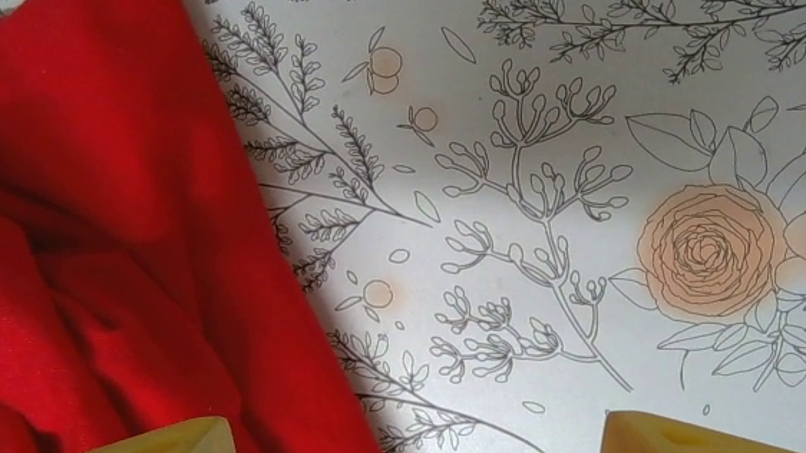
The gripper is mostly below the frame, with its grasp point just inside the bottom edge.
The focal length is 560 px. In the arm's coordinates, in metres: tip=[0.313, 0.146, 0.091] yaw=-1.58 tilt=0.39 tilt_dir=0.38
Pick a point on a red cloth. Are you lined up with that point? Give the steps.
Red cloth: pixel (125, 298)
Spot straight below the gripper: (454, 322)
Offset right in the picture: about -0.075 m
Offset up in the picture: about 0.016 m
Picture right, in the arm's axes = (cos(yaw), sin(yaw)) = (cos(-1.58), sin(-1.58)) = (-0.009, -1.000)
Picture up, in the arm's axes = (-sin(yaw), cos(yaw)) = (1.000, -0.009)
Move = offset right * picture right + offset up * picture up = -0.075 * (-0.009, -1.000) + 0.016 * (1.000, -0.009) = (0.017, 0.075) m
Goal = tip + move = (0.313, 0.146) + (0.017, 0.075) = (0.330, 0.221) m
Distance to move = sqrt(0.017^2 + 0.075^2) = 0.077 m
Lined up (within 0.02 m)? 0.077 >= 0.02, so no
